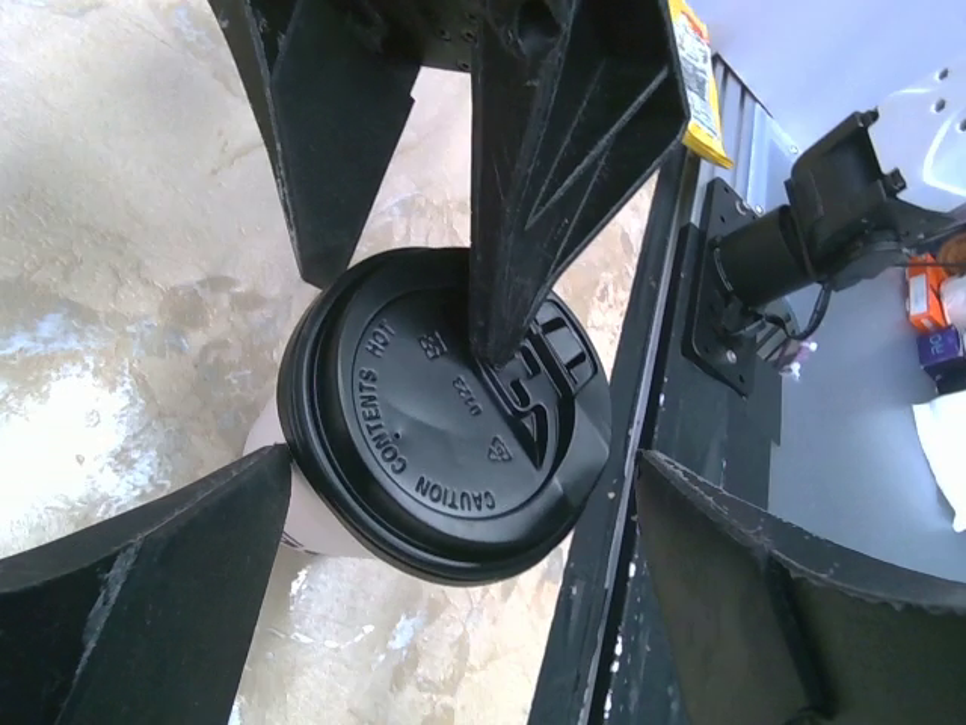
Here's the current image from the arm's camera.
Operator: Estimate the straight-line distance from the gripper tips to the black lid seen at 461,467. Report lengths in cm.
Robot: Approximately 1.2 cm.
